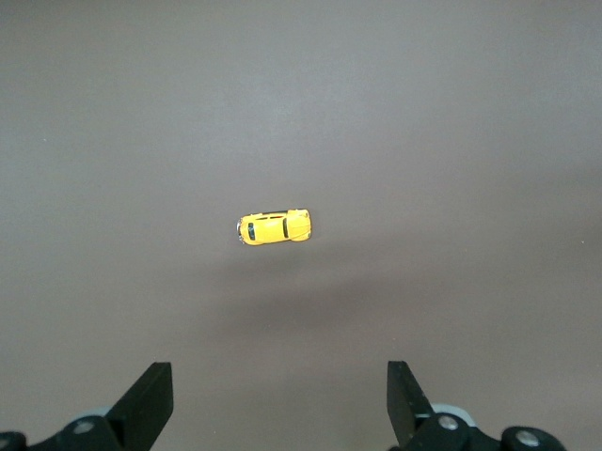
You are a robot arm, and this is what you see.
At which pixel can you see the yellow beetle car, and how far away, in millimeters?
(273, 226), 527 millimetres
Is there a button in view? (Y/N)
N
